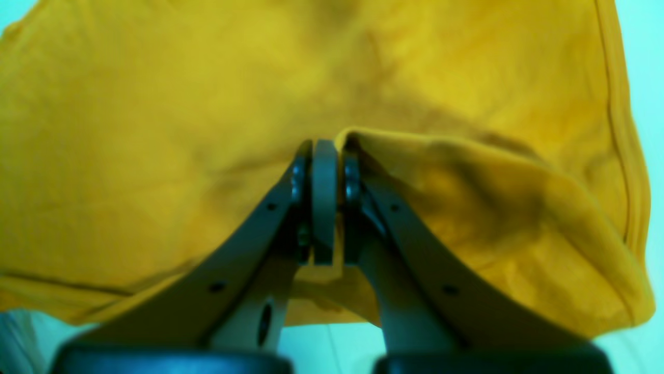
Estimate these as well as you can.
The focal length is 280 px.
Need depth of pixel (5,134) from the camera. Answer in a sentence.
Answer:
Pixel (5,134) sits about 250 mm away.
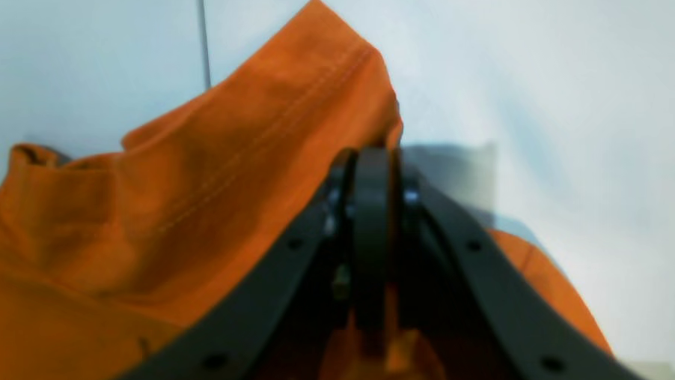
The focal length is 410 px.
Need depth of pixel (562,177) from the camera. Answer in a sentence.
Answer:
Pixel (562,177) sits about 112 mm away.
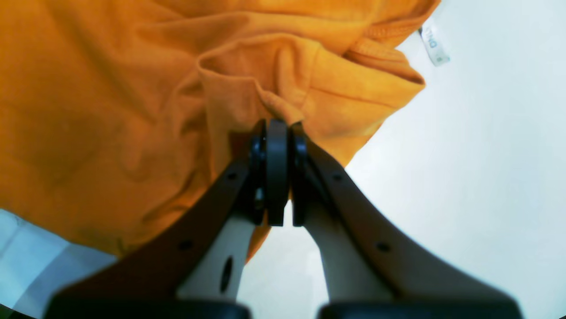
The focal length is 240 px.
Need depth of the white tag near (434,44) from the camera. Answer in a sentence.
Answer:
The white tag near (434,44) sits about 159 mm away.
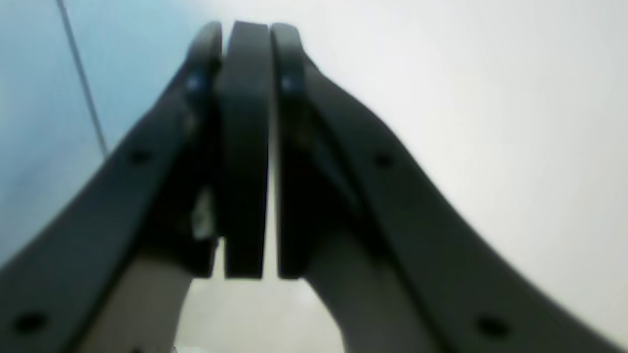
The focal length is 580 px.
Need depth of pixel (598,271) from the camera. Answer in a sentence.
Answer:
Pixel (598,271) sits about 225 mm away.
